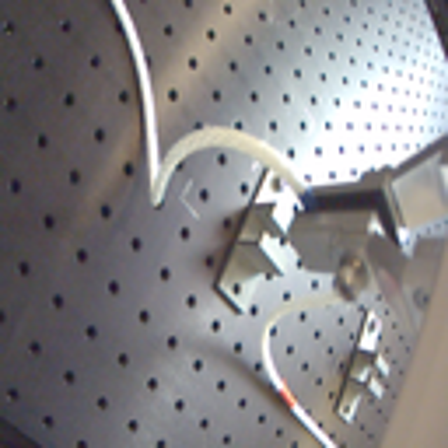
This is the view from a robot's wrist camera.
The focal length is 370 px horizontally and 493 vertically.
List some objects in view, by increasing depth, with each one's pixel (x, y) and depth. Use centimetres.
- silver metal bracket: [260, 246], 24.4 cm
- silver metal bracket: [365, 372], 36.3 cm

